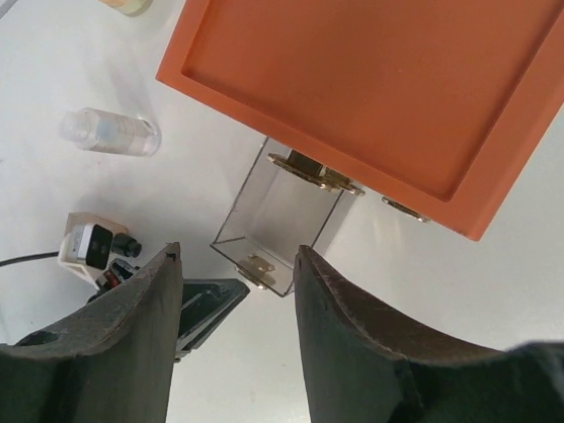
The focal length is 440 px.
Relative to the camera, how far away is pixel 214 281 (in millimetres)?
384

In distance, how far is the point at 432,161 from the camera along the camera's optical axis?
0.17 m

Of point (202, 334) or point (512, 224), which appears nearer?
point (512, 224)

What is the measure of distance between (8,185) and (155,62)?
0.28 meters

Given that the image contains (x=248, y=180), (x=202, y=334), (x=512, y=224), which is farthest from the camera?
(x=248, y=180)

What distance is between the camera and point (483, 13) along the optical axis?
0.529 ft

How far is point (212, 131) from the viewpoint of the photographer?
446mm

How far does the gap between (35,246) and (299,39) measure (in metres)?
0.51

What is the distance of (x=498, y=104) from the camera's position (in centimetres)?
16.1

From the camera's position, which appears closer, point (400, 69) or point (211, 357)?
point (400, 69)

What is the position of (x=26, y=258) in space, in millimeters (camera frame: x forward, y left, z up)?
(555, 342, -63)

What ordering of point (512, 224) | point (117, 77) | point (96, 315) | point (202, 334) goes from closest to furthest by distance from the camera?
1. point (96, 315)
2. point (512, 224)
3. point (202, 334)
4. point (117, 77)

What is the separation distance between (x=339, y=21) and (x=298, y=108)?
3.9cm

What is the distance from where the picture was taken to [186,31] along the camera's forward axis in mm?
200

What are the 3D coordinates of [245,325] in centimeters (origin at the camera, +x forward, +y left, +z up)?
(44.0, 3.8, -11.4)

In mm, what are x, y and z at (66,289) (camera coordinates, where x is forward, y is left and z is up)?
(529, 273, -99)

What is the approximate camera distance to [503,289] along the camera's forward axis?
14.11 inches

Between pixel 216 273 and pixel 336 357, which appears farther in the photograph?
pixel 216 273

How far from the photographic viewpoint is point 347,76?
17.9 cm

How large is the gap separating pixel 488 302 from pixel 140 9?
0.45 metres

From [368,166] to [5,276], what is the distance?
0.59m

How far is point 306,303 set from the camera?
0.12 meters

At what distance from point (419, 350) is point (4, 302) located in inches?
25.88
